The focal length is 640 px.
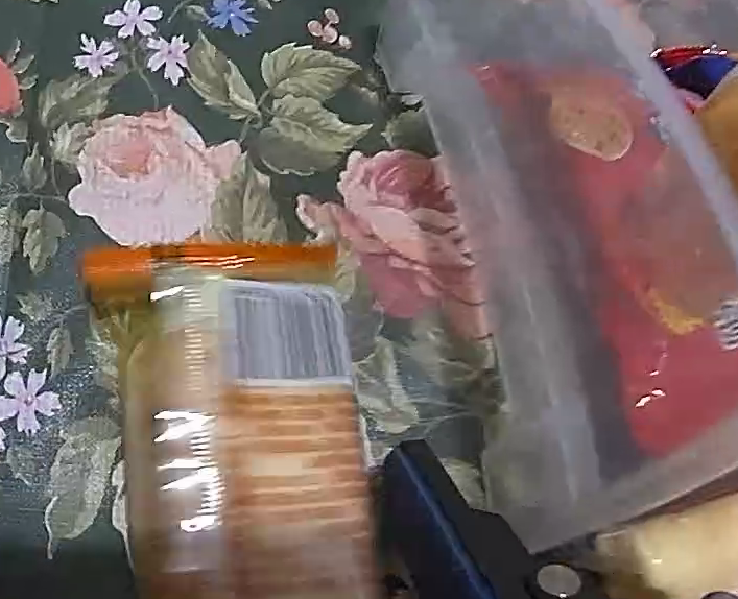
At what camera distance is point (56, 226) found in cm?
12.4

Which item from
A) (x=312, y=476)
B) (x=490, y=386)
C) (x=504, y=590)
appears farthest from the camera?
(x=490, y=386)

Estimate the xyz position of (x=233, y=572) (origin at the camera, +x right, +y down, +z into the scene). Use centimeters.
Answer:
(-1.8, 4.1, 8.8)

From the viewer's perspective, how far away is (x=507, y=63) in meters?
0.13

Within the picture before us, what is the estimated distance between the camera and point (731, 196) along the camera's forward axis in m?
0.08

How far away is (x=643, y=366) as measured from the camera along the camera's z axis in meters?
0.09

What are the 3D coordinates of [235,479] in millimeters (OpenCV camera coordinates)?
(-19, 27, 93)

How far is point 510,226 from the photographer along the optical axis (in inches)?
5.20

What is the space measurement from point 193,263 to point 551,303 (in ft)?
0.22

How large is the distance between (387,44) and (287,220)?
0.244 ft

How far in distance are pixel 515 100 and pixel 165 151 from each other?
82 millimetres

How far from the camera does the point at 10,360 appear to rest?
110 millimetres

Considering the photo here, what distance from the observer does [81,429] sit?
0.11 m

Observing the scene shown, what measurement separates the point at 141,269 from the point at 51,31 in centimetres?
8.0

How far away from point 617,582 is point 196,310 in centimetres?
8.7

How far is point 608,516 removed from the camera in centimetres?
9.6

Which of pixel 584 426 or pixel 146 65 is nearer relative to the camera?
pixel 584 426

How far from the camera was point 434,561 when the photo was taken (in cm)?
8.8

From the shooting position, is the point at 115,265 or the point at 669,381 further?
the point at 115,265

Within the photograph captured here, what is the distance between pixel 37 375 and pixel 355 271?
0.08 meters

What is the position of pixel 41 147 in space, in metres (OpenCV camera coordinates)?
(-0.073, -0.035, 0.128)

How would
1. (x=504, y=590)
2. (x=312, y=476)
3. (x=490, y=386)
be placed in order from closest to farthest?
1. (x=504, y=590)
2. (x=312, y=476)
3. (x=490, y=386)

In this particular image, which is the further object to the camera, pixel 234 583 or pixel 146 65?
pixel 146 65
